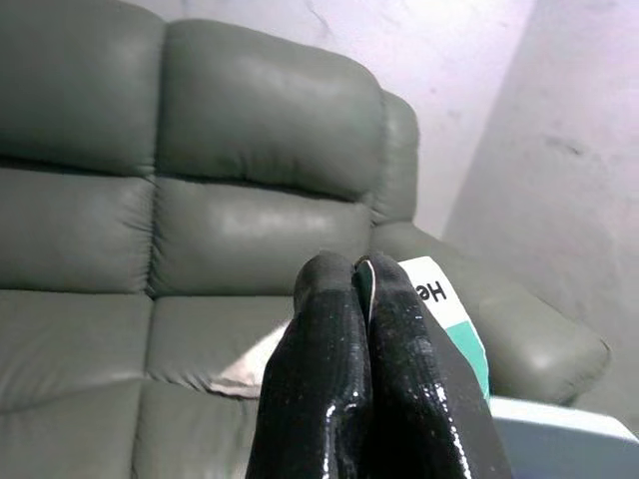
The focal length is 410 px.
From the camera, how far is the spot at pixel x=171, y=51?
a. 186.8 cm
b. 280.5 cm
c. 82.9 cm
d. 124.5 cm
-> c.
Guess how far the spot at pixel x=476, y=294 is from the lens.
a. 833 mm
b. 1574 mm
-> a.
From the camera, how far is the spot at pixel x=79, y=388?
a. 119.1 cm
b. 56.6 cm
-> b.
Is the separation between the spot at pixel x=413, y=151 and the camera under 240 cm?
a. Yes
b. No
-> a.
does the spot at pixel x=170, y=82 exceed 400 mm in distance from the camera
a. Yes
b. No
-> a.
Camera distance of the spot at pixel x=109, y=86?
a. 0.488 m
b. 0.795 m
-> b.
